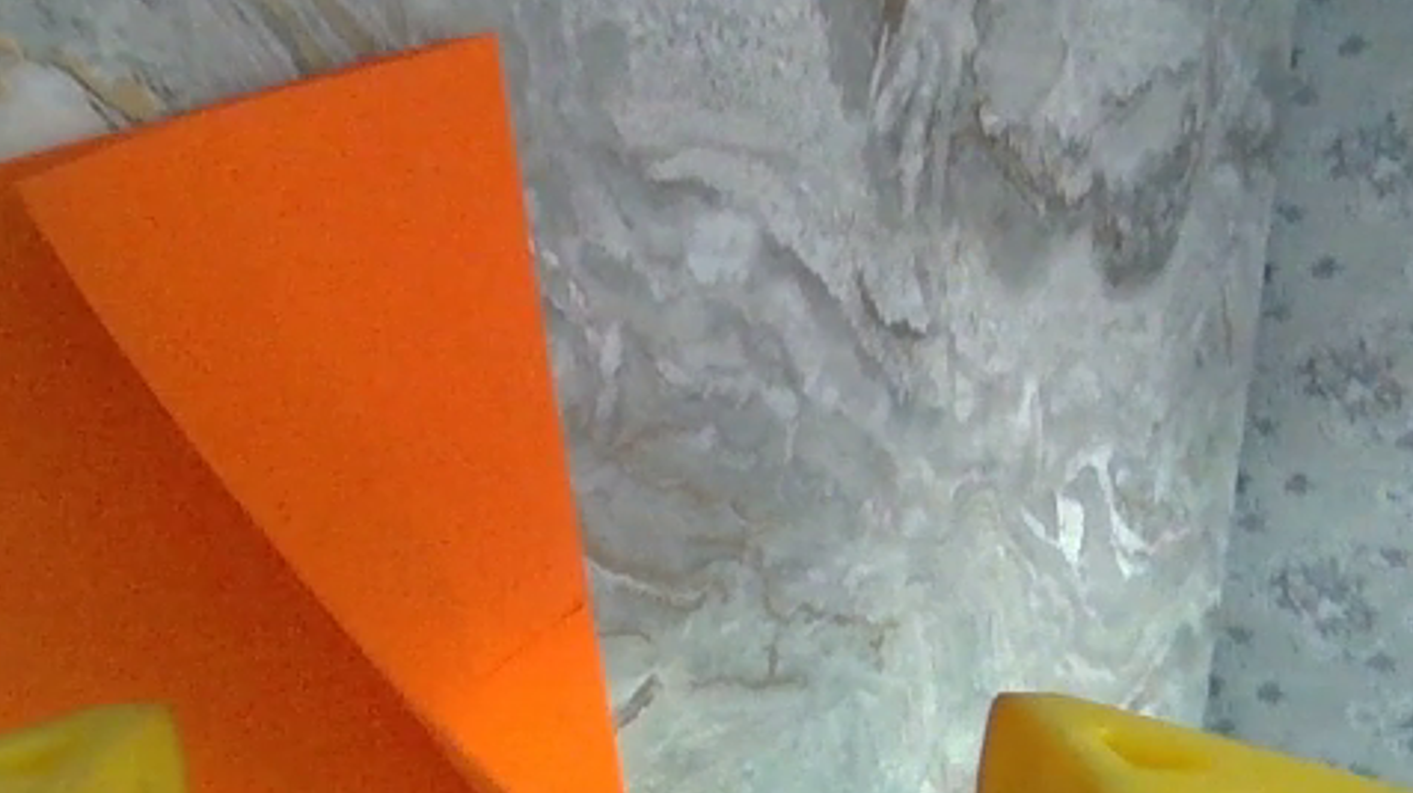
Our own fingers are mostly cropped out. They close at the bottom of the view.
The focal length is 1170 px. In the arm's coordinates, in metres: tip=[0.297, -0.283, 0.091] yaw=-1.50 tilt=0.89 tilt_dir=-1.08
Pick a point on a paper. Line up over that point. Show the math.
Paper: pixel (253, 473)
Where the gripper would land: (125, 564)
Offset right in the image ≈ 0.019 m
Offset up in the image ≈ 0.009 m
Image right, in the arm's axes = (cos(yaw), sin(yaw)) = (cos(-1.50), sin(-1.50)) = (0.071, -0.997)
Image up, in the arm's axes = (-sin(yaw), cos(yaw)) = (0.997, 0.071)
Move = offset right × image right + offset up × image up = 0.019 × (0.071, -0.997) + 0.009 × (0.997, 0.071) = (0.010, -0.018) m
New position = tip + move = (0.297, -0.283) + (0.010, -0.018) = (0.307, -0.301) m
Length of the move = √(0.010² + (-0.018)²) = 0.021 m
Lined up already (within 0.02 m)? 0.021 ≥ 0.02, so no
